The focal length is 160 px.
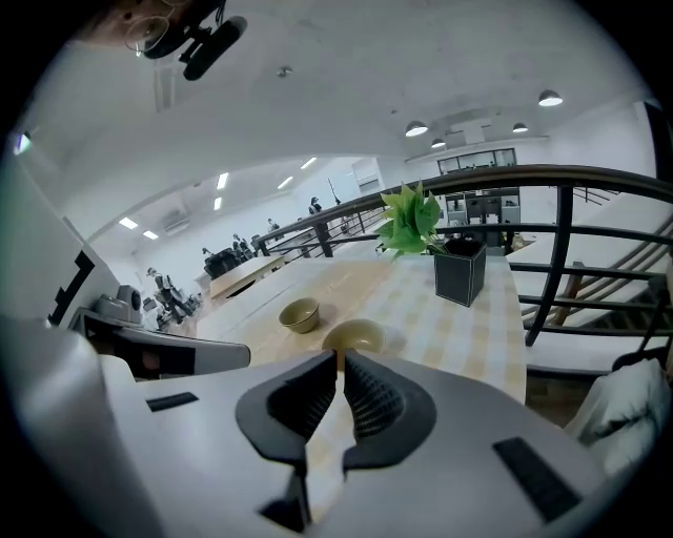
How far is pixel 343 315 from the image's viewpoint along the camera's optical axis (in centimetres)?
41.7

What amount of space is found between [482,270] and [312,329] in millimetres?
432

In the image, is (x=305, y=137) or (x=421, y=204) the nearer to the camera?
(x=421, y=204)

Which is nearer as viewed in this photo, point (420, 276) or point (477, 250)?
point (477, 250)

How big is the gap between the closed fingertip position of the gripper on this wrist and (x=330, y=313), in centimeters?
34.3

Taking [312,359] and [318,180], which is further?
[318,180]

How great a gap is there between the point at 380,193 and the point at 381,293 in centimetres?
53.8

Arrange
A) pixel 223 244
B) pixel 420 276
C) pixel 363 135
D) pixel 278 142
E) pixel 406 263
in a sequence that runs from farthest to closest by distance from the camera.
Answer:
pixel 223 244
pixel 363 135
pixel 278 142
pixel 406 263
pixel 420 276

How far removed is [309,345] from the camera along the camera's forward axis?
35.6cm

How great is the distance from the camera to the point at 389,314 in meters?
0.362

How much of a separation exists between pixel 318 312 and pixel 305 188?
6.049 meters

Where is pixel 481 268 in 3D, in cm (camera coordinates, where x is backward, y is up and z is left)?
(-27.4, 1.0, -29.8)

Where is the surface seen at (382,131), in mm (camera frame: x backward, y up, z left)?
(-3514, 3953, -1159)

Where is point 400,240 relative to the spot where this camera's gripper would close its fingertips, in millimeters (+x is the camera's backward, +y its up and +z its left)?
(-171, 113, -115)

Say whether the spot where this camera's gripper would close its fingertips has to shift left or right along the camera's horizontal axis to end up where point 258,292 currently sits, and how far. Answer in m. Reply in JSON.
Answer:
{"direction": "left", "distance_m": 0.435}

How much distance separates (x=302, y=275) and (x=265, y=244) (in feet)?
5.864

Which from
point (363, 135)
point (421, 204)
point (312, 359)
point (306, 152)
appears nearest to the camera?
point (312, 359)

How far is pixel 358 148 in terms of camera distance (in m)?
3.456

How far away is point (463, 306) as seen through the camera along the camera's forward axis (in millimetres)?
295

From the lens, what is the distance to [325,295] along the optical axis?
540 mm

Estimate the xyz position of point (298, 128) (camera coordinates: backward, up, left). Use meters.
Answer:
(-2.244, 2.614, 0.770)

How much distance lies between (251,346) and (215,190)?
5.684 m

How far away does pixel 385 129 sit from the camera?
11.526ft

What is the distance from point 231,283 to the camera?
4.468ft

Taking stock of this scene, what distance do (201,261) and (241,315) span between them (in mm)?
5632

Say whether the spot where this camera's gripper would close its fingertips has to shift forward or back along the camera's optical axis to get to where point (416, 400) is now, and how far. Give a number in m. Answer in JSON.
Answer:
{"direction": "back", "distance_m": 0.059}

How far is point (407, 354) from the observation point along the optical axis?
256 mm
